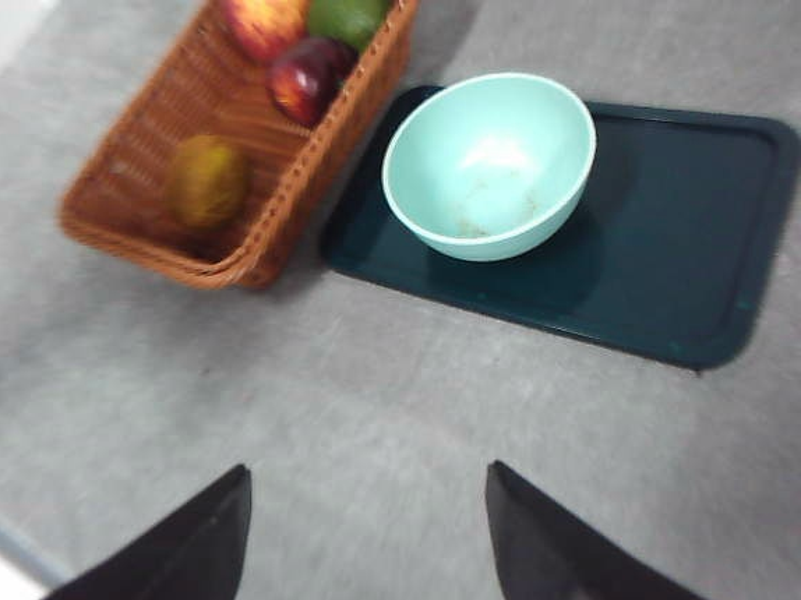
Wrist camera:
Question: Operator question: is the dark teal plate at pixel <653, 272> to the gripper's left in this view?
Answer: No.

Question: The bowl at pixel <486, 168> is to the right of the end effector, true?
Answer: Yes.

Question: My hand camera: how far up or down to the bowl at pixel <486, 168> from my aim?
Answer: Jog 2.3 centimeters up.

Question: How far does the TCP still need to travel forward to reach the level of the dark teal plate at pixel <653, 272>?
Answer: 23.7 centimeters forward.

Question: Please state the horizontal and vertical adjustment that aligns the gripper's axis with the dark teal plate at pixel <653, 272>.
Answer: It's 16.1 centimeters right and 2.4 centimeters down.

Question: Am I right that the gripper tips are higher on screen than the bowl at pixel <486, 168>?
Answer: No.

